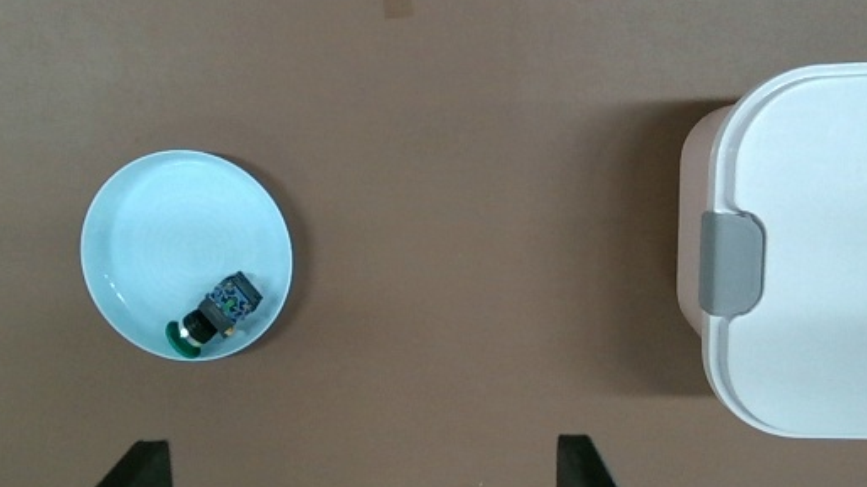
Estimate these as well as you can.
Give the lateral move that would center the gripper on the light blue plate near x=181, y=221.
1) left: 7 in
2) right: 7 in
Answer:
1)
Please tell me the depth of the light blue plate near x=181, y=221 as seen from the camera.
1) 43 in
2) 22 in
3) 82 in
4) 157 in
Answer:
2)
